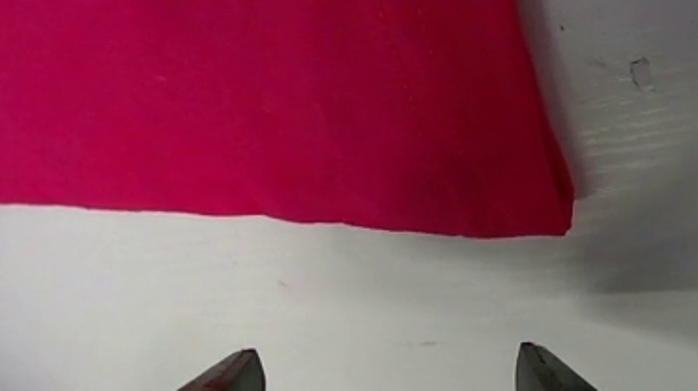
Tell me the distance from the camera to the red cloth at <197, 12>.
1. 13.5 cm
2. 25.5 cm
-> 1. 13.5 cm
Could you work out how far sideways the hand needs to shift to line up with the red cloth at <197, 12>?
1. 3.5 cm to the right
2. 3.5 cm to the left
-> 2. 3.5 cm to the left
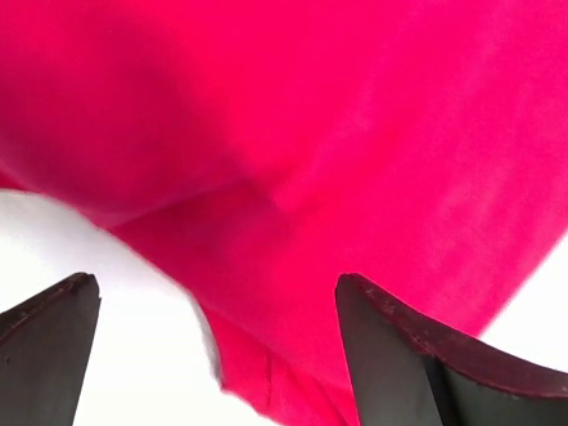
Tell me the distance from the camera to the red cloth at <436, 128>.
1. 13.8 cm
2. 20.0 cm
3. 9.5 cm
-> 2. 20.0 cm
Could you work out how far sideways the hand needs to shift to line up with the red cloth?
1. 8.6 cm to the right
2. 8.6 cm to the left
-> 1. 8.6 cm to the right
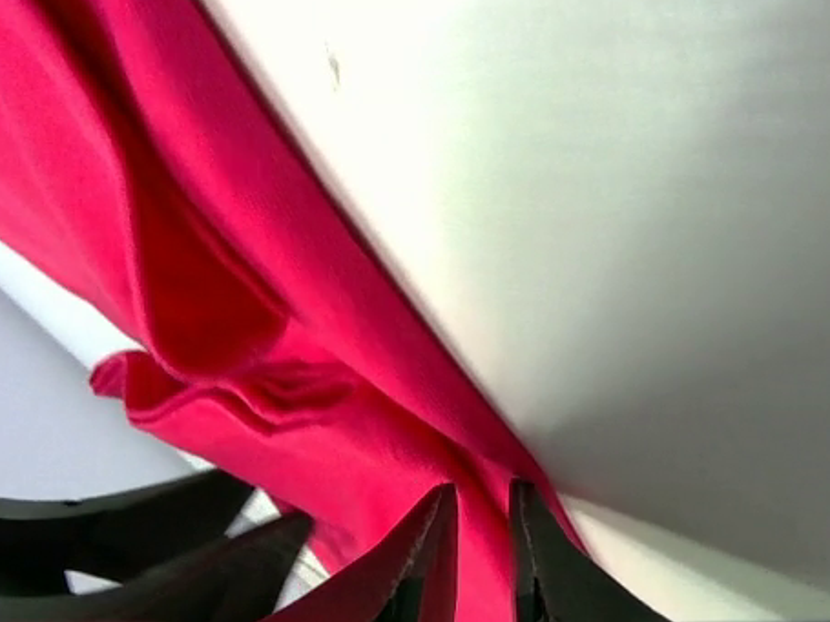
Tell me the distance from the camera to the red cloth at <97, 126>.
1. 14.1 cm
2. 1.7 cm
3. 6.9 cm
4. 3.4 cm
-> 1. 14.1 cm
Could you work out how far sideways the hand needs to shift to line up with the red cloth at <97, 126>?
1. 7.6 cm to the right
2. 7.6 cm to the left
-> 2. 7.6 cm to the left
